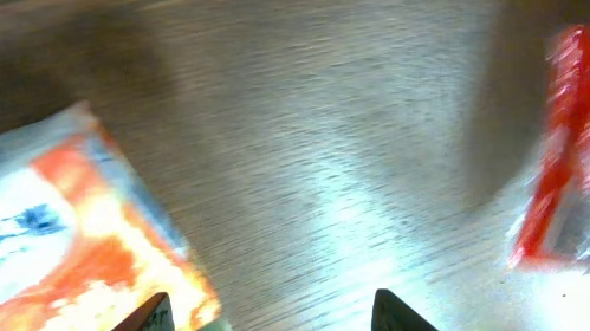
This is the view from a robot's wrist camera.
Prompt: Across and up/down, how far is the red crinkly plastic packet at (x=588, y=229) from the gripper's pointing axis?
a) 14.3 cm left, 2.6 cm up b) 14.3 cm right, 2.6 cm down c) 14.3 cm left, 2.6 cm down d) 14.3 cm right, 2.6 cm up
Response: b)

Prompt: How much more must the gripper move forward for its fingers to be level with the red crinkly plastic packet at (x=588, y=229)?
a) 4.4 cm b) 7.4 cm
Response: b)

